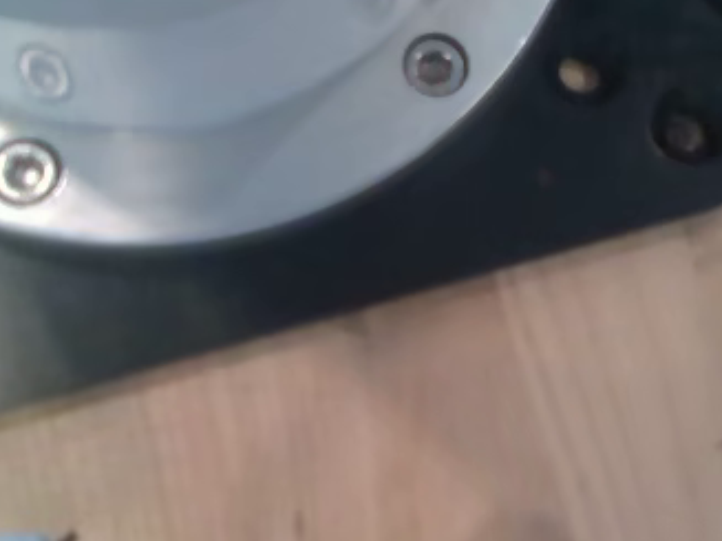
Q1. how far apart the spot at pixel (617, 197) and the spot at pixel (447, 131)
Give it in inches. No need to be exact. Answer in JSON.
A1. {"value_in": 1}

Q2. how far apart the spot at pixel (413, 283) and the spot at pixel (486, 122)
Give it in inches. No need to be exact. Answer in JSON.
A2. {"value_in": 1}

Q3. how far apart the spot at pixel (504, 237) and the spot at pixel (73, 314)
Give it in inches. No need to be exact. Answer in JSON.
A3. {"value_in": 2}

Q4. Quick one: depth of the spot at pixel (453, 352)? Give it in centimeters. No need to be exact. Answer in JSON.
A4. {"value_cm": 19}

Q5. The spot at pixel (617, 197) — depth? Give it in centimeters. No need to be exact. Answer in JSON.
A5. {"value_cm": 19}

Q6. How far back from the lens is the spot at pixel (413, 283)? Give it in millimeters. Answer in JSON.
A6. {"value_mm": 178}

